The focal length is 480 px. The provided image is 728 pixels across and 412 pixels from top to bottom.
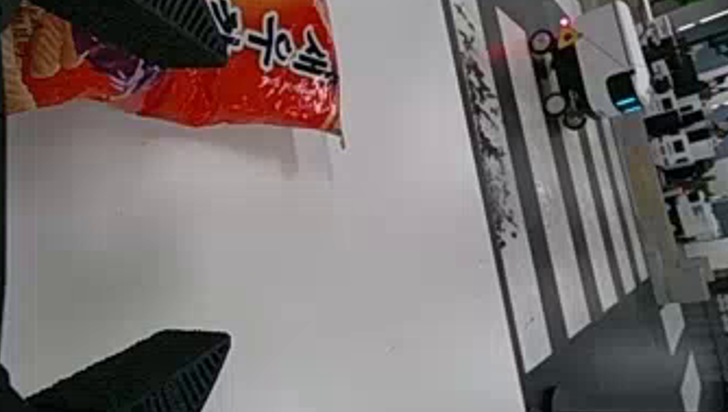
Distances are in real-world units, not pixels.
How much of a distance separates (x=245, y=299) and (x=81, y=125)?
122mm

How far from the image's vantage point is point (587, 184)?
404.1 cm

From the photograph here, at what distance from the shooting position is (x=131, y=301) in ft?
0.763

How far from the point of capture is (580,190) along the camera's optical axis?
381.2 centimetres

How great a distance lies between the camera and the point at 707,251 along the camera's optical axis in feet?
28.885

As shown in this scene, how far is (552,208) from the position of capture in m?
3.123

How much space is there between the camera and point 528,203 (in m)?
2.796

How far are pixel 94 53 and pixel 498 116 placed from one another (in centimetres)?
272.8

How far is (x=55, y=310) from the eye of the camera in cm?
20.9

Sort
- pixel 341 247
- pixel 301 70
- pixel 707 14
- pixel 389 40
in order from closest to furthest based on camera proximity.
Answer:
pixel 301 70, pixel 341 247, pixel 389 40, pixel 707 14

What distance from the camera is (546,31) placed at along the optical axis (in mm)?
3514

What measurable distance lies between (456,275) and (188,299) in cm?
27.9

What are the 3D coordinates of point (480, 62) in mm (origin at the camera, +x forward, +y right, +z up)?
(2690, 682, 838)

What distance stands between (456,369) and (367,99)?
0.256 m

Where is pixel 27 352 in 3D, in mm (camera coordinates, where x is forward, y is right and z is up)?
(198, -132, -58)

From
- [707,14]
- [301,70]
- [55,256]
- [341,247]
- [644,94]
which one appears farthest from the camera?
[707,14]

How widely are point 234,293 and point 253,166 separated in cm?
8.1

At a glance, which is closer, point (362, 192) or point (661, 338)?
point (362, 192)

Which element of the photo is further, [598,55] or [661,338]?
[661,338]

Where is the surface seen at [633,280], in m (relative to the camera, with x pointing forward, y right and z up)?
(4.610, 2.743, -0.758)

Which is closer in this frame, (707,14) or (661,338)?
(661,338)

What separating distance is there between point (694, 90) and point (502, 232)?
8060 mm

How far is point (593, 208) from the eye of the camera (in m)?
4.027
